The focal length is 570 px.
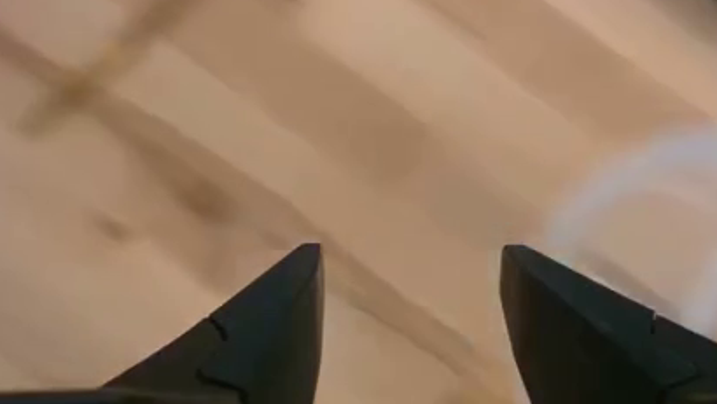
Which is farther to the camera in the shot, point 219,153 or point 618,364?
point 219,153

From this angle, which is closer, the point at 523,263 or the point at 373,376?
the point at 523,263

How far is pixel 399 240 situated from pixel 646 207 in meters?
0.125

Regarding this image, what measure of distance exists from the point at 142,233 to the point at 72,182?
1.74 inches

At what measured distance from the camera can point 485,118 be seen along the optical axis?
28.2 cm

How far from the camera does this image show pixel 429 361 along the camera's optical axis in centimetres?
28.4

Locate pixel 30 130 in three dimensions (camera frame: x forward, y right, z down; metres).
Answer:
(0.290, -0.167, -0.037)

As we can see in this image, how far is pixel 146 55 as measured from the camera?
11.34 inches

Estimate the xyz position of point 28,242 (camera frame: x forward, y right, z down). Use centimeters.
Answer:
(28.9, -16.6, 2.0)

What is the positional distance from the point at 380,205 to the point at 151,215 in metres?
0.115

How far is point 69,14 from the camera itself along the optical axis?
0.289m

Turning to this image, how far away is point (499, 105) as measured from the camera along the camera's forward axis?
28.2 centimetres

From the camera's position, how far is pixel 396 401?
284mm

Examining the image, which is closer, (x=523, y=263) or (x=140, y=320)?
(x=523, y=263)

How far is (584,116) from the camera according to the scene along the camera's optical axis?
11.05 inches

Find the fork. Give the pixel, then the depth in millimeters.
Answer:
(156, 7), 288 millimeters

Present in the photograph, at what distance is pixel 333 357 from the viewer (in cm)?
28.5

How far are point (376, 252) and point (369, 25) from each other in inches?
4.52
